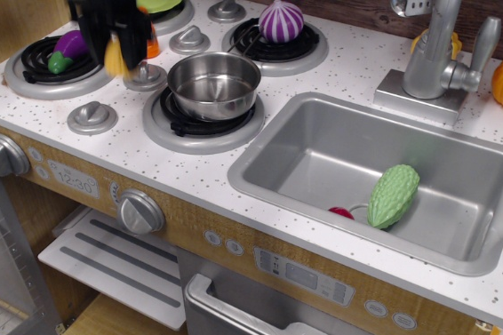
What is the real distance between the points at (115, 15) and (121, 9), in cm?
1.0
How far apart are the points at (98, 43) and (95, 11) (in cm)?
4.7
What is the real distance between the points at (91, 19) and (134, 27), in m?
0.055
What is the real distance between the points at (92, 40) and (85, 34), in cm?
0.9
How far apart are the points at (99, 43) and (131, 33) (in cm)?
5.9
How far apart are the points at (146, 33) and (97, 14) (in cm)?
5.1
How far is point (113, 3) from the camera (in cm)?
53.1
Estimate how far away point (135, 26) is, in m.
0.544
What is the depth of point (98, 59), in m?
0.588
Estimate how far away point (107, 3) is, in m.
0.527
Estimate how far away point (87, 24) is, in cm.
55.6
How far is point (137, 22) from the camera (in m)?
0.545
